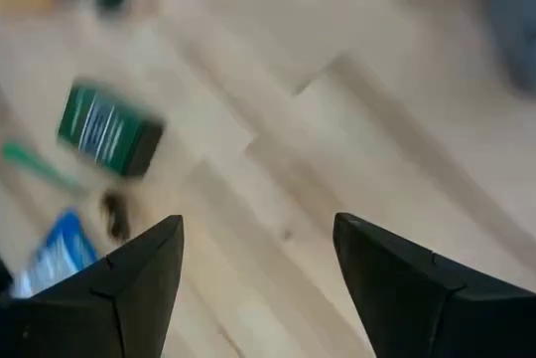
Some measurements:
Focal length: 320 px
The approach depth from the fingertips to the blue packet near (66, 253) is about 166 mm.
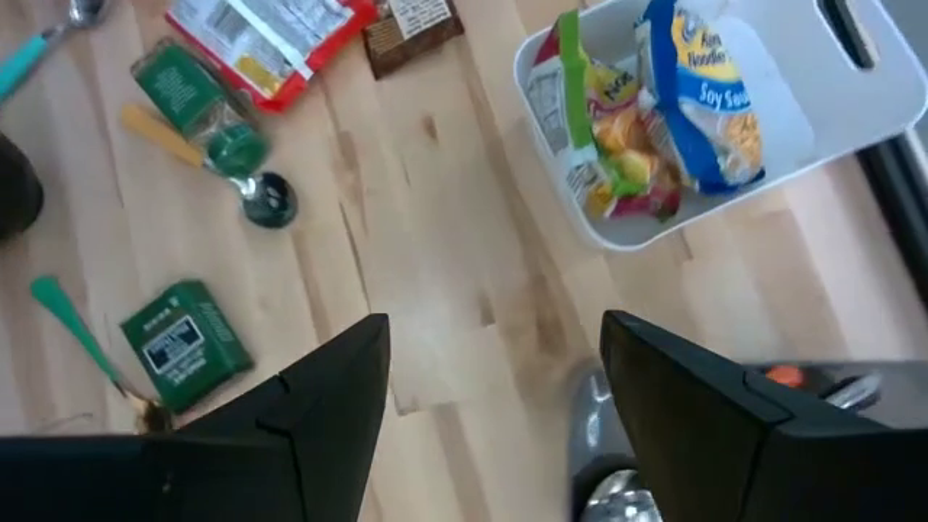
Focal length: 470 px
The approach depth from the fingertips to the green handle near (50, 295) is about 246 mm.
